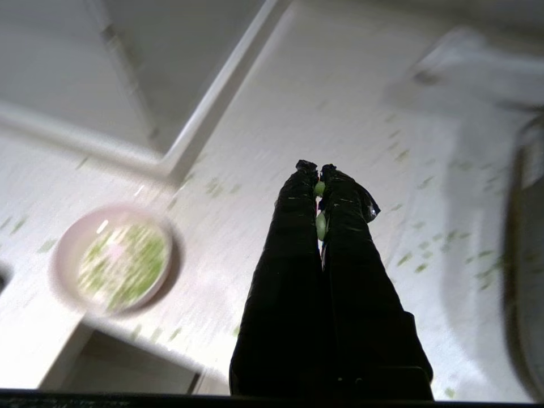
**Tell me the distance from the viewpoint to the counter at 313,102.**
approx. 564 mm

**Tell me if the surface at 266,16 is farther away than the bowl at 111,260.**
yep

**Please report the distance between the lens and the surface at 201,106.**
approx. 525 mm

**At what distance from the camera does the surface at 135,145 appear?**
approx. 455 mm

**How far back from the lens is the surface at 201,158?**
approx. 514 mm

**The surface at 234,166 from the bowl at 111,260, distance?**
approx. 194 mm

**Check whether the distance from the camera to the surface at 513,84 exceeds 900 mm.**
nope

